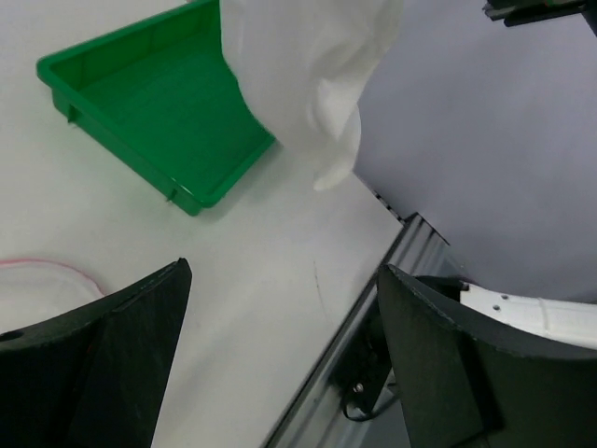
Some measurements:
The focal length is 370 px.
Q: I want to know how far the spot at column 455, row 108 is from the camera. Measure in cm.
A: 57.4 cm
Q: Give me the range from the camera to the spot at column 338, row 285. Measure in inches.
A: 21.4 in
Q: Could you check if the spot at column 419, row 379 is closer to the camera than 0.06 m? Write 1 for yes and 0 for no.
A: 0
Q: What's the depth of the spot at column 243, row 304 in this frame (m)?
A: 0.452 m
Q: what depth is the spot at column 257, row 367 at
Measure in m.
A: 0.424 m
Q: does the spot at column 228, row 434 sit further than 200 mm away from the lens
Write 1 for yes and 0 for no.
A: 1
